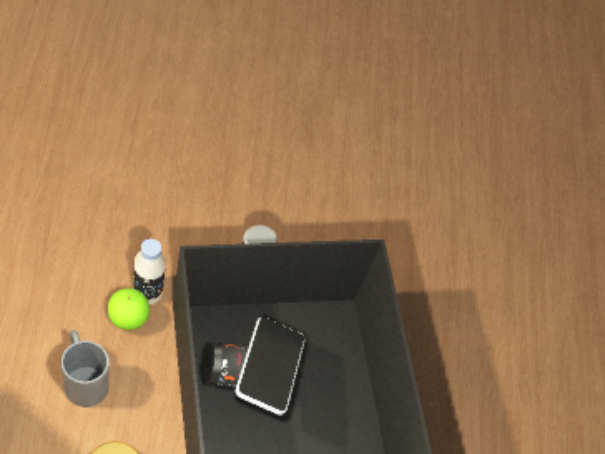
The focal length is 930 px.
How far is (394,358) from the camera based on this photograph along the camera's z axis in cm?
133.8

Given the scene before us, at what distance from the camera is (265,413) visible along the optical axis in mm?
1382

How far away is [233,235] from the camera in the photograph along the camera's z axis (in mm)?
1561

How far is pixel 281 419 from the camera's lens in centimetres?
138.1

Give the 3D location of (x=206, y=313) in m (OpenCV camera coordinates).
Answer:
(-0.150, 0.135, 1.462)

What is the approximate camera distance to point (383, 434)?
1389 mm

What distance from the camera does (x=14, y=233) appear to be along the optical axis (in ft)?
4.874

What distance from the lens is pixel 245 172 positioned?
164.1 cm

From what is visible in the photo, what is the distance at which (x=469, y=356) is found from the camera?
150.8 centimetres

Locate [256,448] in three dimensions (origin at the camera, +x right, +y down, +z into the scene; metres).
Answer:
(-0.064, 0.324, 1.347)

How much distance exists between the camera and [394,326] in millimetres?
1337
